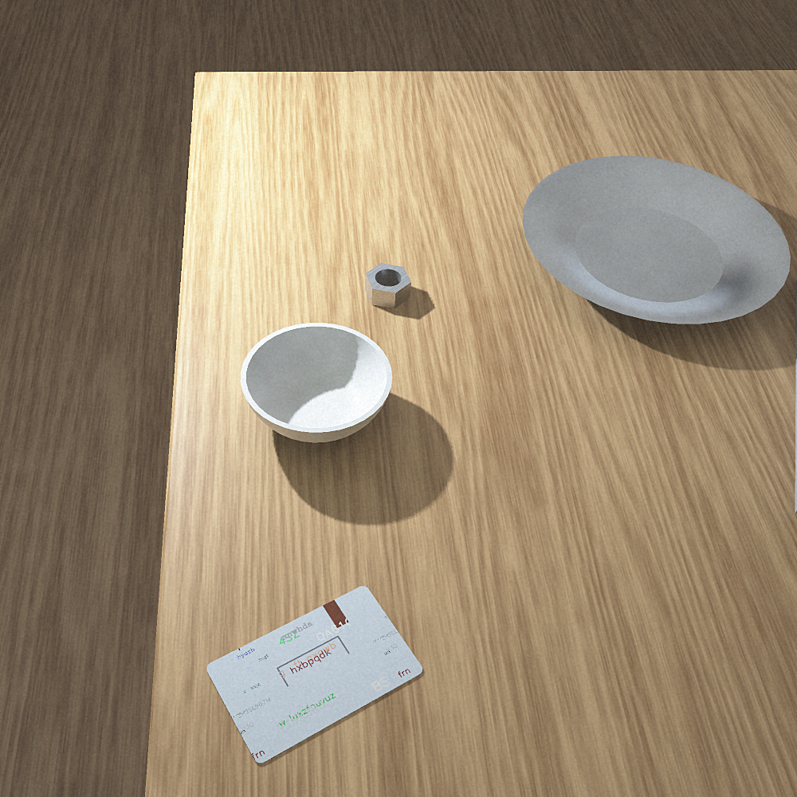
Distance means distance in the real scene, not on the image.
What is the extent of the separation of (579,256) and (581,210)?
47 mm

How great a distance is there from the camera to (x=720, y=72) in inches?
33.41

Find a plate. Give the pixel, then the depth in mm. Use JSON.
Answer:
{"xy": [656, 240], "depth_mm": 681}

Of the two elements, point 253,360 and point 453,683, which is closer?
point 453,683

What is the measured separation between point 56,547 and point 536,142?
2.690ft

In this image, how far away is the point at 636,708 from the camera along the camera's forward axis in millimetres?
454

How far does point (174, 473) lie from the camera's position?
1.737 ft

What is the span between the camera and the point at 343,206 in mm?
695

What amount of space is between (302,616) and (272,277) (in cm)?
24.8

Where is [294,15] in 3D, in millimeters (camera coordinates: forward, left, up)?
(2209, 231, 852)

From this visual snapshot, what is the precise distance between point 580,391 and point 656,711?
0.651 feet

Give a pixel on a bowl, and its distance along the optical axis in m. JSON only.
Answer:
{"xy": [316, 381], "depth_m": 0.575}

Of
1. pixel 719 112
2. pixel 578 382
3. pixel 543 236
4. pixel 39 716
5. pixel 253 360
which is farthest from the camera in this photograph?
pixel 39 716

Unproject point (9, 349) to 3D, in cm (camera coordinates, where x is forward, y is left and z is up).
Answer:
(147.5, 57.7, 7.3)

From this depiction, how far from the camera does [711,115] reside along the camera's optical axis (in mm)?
800

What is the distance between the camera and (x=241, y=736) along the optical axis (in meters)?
0.434

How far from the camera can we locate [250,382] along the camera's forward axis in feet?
1.797

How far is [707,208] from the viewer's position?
0.698 m

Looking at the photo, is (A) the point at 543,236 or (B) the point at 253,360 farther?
(A) the point at 543,236
